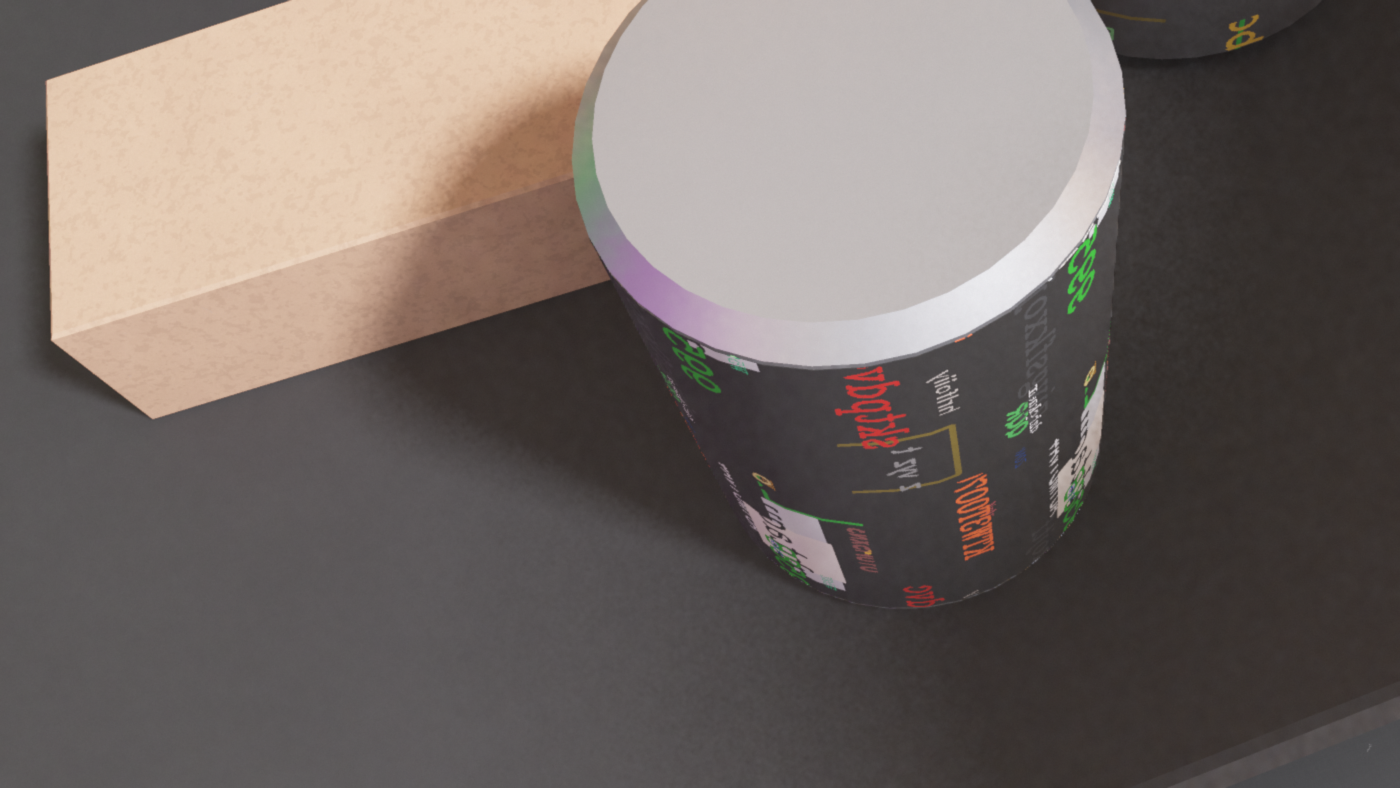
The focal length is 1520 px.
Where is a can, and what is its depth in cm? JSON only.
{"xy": [870, 268], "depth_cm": 18.8}
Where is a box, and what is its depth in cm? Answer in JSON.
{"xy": [315, 187], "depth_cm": 30.2}
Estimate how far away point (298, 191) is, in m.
0.303
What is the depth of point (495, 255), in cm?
30.8
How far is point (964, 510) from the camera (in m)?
0.238
